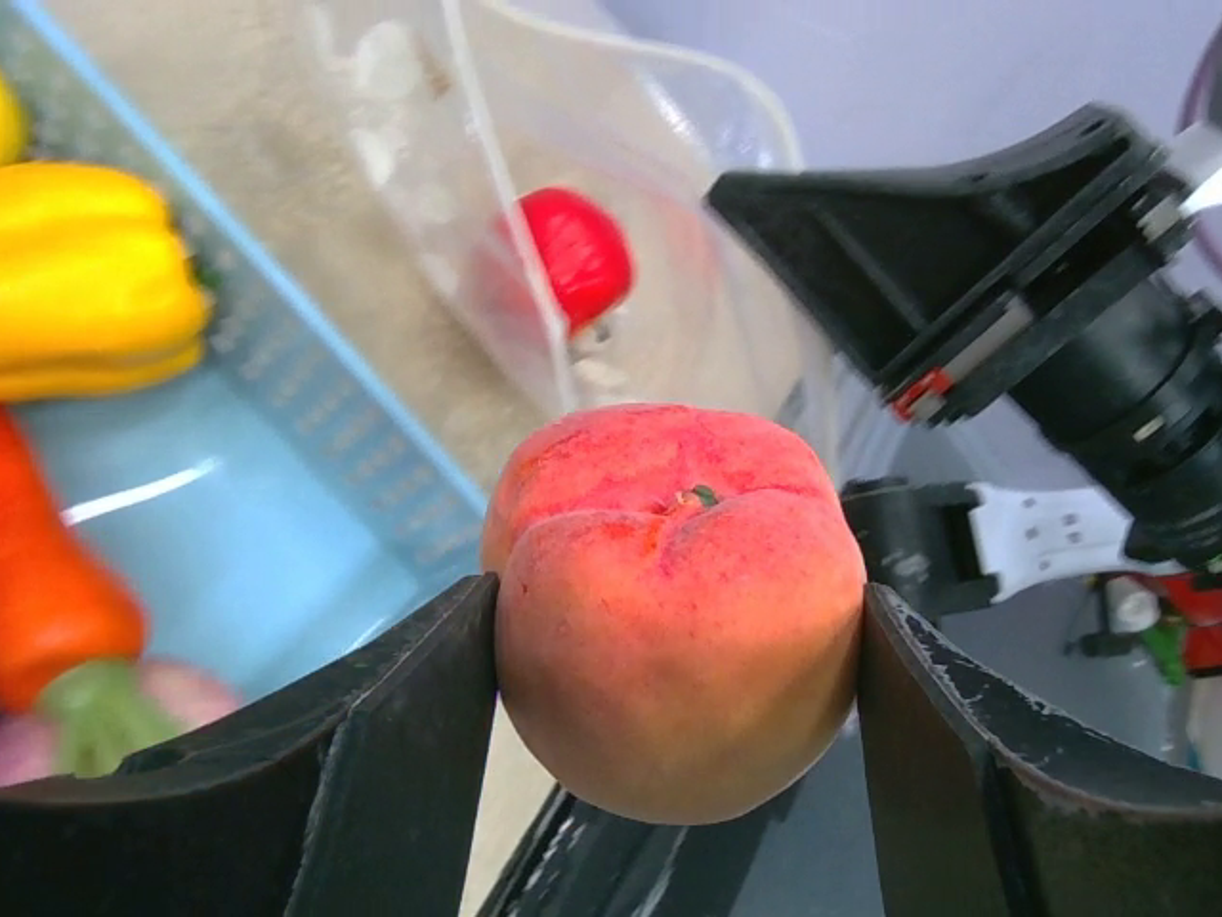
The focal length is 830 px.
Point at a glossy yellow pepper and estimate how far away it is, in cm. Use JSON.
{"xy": [56, 310], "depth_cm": 25.1}
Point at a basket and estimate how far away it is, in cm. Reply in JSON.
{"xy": [258, 488], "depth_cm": 34.7}
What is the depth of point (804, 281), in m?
0.262
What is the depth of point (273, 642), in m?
0.335
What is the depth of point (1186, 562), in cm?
27.1
